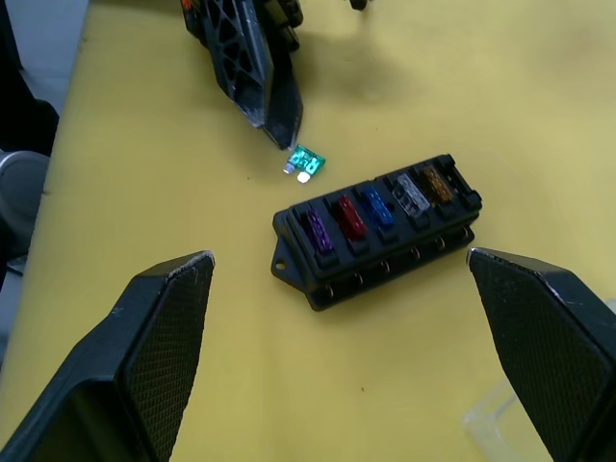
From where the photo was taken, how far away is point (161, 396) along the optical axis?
0.220 ft

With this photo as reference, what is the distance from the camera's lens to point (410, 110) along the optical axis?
23.5cm

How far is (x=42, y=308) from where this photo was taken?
0.529 feet

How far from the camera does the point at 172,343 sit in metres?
0.072

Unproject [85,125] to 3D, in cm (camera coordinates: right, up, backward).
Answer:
(-12.5, 5.8, -20.6)

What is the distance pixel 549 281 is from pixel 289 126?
6.51 inches

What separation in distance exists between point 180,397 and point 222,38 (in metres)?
0.169

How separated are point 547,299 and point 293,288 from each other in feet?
0.395

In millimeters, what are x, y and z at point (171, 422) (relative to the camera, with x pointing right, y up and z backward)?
(-27, -38, -72)

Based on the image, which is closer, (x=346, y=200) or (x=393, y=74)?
(x=346, y=200)

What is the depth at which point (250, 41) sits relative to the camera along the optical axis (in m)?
0.173

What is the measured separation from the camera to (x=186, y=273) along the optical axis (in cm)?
8.2

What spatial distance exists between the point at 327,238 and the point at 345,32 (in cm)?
17.8

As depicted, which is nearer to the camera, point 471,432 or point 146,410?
point 146,410

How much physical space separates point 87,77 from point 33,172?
15.5cm

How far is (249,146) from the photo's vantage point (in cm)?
20.8

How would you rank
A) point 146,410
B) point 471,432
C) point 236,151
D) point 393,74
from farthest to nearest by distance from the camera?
point 393,74
point 236,151
point 471,432
point 146,410

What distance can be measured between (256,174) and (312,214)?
0.176 ft

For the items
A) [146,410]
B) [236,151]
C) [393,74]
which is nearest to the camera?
[146,410]

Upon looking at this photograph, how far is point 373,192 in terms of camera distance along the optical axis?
168mm

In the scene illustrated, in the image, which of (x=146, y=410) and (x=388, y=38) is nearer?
(x=146, y=410)

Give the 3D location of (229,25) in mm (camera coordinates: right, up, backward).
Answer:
(-38, 100, -180)

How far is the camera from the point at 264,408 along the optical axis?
0.151 meters
